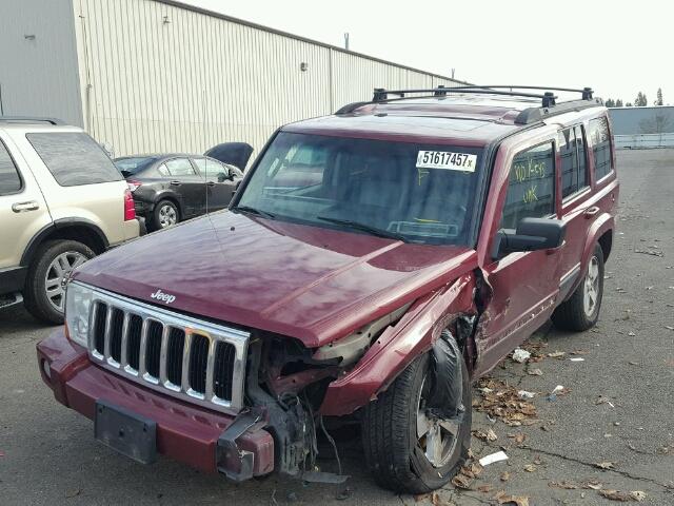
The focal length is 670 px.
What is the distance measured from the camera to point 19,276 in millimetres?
5859

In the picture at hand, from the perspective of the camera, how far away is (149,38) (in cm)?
1912

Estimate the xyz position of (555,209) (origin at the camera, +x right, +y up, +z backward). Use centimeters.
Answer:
(155, 31, -475)

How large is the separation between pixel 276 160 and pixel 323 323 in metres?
2.16

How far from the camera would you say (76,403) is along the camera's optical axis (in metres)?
3.22

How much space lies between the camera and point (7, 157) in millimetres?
5973

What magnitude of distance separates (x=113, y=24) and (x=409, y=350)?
57.1 ft

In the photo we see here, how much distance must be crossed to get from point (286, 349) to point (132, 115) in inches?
680

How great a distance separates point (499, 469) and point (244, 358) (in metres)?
1.75

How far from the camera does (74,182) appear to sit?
6.41 m

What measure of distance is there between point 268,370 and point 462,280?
3.96ft

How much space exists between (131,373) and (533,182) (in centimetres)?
281

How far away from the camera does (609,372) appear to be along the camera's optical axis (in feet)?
17.0

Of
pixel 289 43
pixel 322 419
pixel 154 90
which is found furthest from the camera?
pixel 289 43

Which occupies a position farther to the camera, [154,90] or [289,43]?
[289,43]

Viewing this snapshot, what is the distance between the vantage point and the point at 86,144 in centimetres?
679

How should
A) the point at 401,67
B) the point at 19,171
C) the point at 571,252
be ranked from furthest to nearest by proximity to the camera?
the point at 401,67 > the point at 19,171 > the point at 571,252

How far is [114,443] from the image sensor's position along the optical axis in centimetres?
298

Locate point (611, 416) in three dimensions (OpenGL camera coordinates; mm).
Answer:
(1804, -1077, -4387)

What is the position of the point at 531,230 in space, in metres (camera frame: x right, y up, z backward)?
(1.06, 0.12, -3.63)

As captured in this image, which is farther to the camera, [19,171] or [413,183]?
[19,171]

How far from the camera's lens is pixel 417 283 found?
3189 mm

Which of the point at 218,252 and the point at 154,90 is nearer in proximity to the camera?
the point at 218,252
